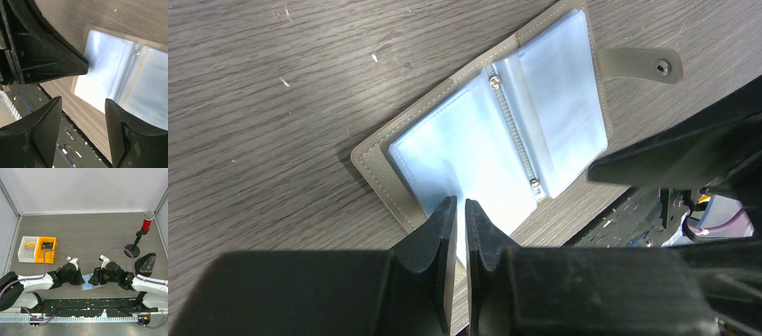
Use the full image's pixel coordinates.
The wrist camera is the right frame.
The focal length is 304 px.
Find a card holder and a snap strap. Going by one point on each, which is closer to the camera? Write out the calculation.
Card holder: at (371, 164), depth ≈ 13.4 cm
Snap strap: at (637, 64), depth ≈ 18.3 cm
Depths: 13.4 < 18.3
Closer: card holder
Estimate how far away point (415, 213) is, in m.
0.151
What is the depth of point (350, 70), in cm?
11.9
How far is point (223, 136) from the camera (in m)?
0.102
